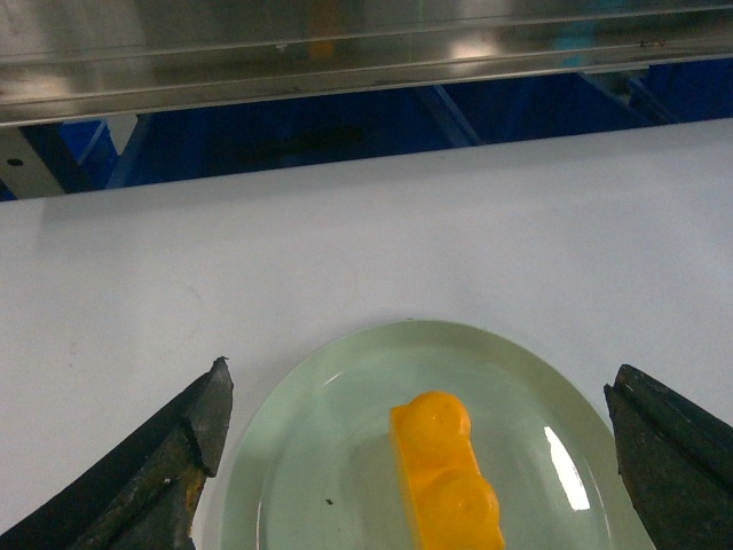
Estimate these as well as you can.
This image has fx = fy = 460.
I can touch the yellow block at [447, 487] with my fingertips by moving 1 inch right, 3 inches down and 1 inch forward.
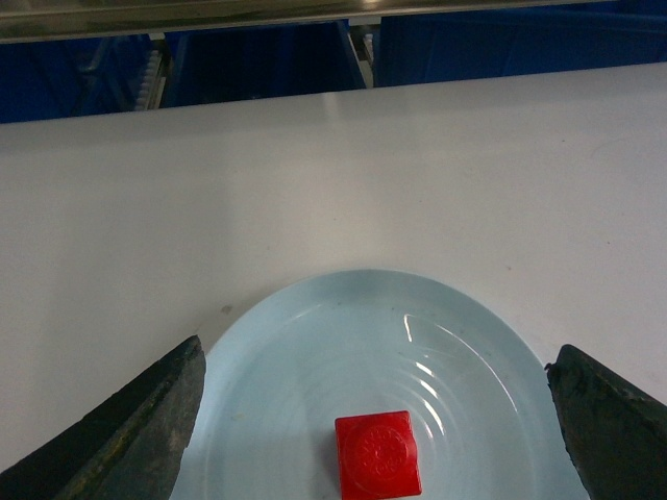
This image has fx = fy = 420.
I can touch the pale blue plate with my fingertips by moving 1 inch left, 4 inches down and 2 inches forward.
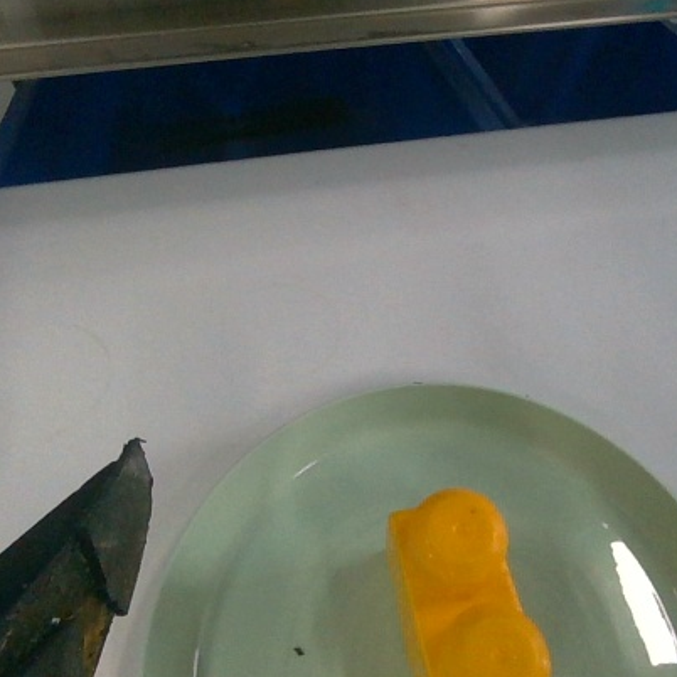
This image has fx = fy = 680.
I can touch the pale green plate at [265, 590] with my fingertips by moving 2 inches left, 4 inches down and 3 inches forward.
